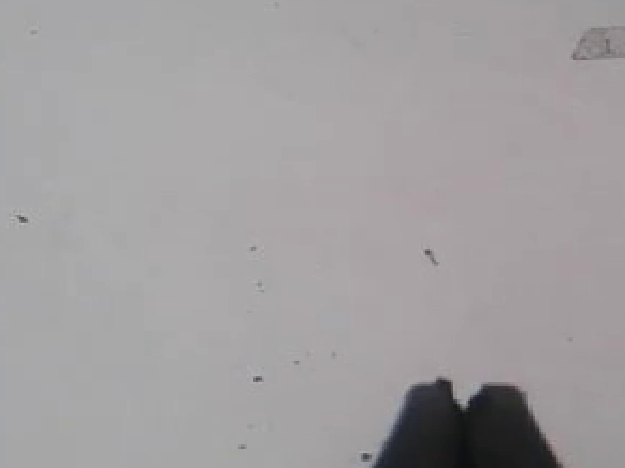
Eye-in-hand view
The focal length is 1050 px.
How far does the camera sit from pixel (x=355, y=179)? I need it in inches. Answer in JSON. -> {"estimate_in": 13.7}
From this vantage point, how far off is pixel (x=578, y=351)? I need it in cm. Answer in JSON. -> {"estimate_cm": 28.5}
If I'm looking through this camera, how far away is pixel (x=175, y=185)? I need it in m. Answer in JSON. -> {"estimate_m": 0.357}
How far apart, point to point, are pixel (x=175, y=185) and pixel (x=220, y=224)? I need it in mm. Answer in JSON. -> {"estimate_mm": 26}
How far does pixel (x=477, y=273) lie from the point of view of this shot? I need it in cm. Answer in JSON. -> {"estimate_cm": 31.1}
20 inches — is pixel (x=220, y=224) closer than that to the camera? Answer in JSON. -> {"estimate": true}
